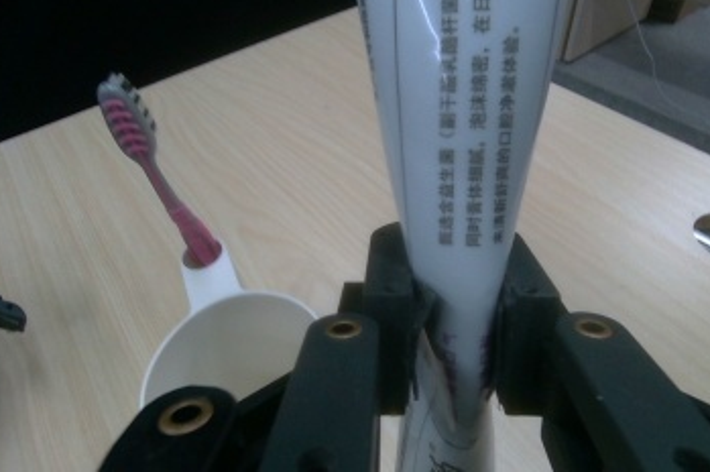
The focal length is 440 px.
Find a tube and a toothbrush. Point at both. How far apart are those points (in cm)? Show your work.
Tube: at (462, 39), depth ≈ 5.7 cm
Toothbrush: at (129, 121), depth ≈ 15.8 cm
Offset across the image ≈ 10.7 cm
Depth offset = 15.8 - 5.7 = 10.1 cm
Total distance = sqrt(offset across the image^2 + depth offset^2) = sqrt(10.7^2 + 10.1^2) = 14.7 cm
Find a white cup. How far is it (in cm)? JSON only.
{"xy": [228, 348], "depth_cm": 20.8}
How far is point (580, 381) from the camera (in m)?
0.061
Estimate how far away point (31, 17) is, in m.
0.484
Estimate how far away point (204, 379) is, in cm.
20.5
